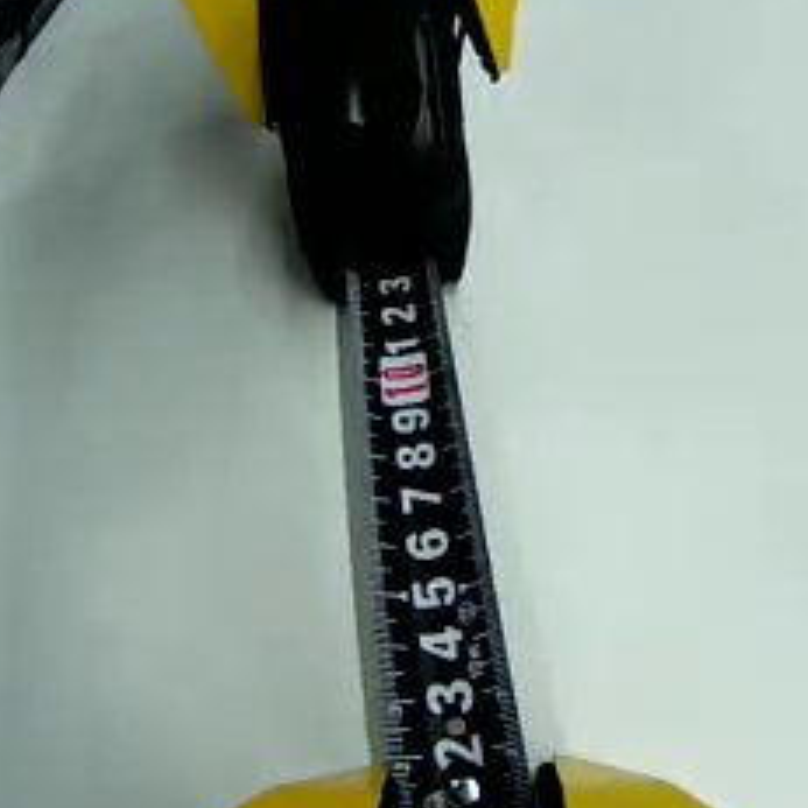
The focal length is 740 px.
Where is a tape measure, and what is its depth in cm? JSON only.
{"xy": [445, 715], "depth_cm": 12.4}
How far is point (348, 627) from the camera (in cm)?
14.2
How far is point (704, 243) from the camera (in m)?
0.197
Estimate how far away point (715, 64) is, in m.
0.256
